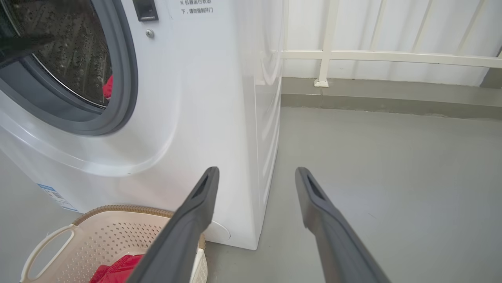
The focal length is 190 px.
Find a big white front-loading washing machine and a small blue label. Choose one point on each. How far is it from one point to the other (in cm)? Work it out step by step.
Big white front-loading washing machine: pixel (219, 118), depth: about 23.0 cm
Small blue label: pixel (55, 196), depth: about 52.0 cm
Difference across the image: about 53.3 cm
Depth difference = 52.0 - 23.0 = 29.0 cm
Straight-line distance = sqrt(difference across the image^2 + depth difference^2) = sqrt(53.3^2 + 29.0^2) = 60.7 cm
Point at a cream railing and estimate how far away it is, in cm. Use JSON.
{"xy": [372, 55], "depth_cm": 92.4}
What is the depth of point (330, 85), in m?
1.071
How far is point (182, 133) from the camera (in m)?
0.258
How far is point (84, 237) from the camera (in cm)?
39.7
